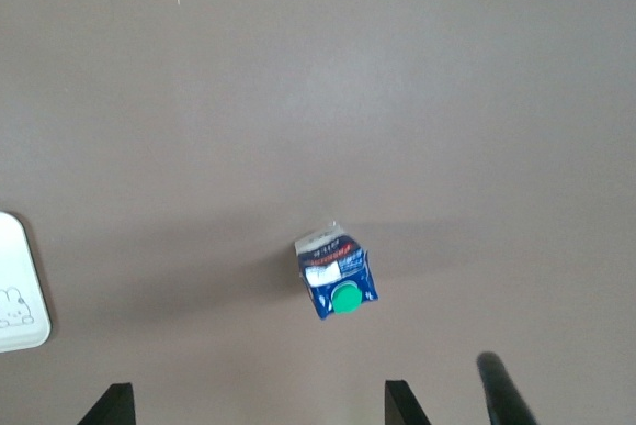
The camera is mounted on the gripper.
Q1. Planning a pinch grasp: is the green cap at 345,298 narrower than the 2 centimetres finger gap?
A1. No

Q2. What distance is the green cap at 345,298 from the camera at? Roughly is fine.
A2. In camera coordinates, the green cap at 345,298 has a depth of 18 inches.

